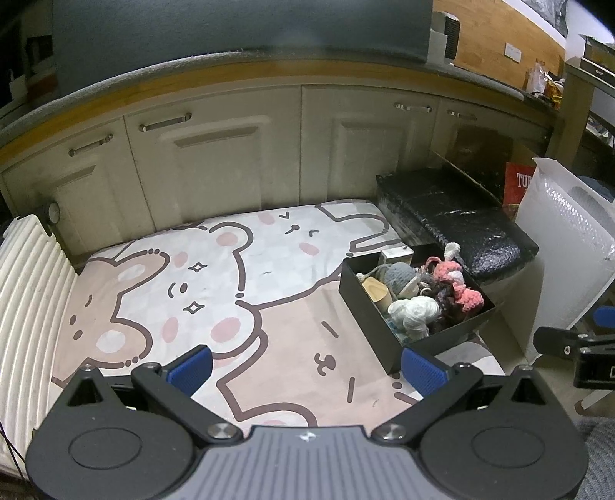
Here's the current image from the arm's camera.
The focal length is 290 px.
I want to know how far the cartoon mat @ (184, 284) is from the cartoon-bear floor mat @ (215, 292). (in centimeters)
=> 6.7 centimeters.
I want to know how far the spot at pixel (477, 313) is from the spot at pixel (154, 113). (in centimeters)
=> 67.4 centimeters.
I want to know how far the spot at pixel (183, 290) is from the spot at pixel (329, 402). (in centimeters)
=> 31.7 centimeters.
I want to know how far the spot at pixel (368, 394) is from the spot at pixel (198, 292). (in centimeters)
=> 32.5 centimeters.
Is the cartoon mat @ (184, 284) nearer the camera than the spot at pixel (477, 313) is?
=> No.
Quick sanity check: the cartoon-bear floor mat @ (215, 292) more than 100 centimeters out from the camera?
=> No.
